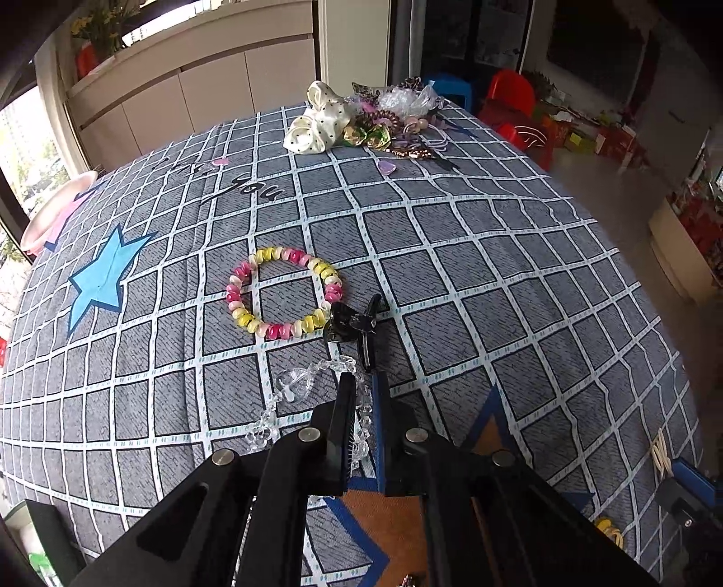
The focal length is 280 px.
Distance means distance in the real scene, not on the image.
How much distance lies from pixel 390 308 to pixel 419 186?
0.128m

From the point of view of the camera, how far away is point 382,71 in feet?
2.795

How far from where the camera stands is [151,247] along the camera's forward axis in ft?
0.615

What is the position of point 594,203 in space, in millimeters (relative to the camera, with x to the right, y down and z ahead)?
(1424, -654, 1200)

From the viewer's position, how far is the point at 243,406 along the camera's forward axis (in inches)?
5.07

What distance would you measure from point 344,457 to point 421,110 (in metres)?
0.356

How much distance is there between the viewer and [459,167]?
0.825 feet

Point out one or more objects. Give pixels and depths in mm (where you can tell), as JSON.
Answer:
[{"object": "pink plate", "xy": [54, 211]}, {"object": "clear bead chain", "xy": [294, 388]}, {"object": "black hair clip", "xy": [353, 320], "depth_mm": 146}, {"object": "grey checked tablecloth", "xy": [452, 270], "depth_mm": 177}]

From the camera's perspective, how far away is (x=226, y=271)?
0.567 feet

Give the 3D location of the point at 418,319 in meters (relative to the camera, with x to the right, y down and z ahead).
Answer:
(0.031, 0.006, 0.158)

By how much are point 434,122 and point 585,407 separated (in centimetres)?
35.1

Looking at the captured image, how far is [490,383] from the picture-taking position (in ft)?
0.453

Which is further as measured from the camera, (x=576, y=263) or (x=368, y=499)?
(x=576, y=263)

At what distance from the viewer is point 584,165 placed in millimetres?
1502

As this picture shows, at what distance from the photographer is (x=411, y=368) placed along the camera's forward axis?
0.143 meters

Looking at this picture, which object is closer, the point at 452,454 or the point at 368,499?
the point at 452,454

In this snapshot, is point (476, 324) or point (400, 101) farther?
point (400, 101)

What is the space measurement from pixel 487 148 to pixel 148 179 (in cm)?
44.0
